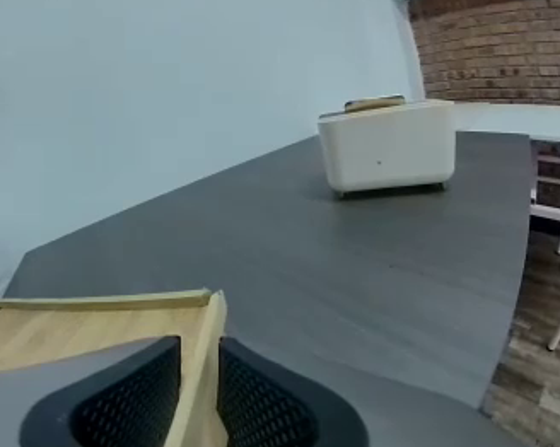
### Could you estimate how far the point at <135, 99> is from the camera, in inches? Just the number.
24.0

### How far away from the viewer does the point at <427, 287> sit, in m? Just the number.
0.224

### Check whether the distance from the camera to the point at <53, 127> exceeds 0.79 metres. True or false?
False

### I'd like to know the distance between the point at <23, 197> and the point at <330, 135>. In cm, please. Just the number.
72.8

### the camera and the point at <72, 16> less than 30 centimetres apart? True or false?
False

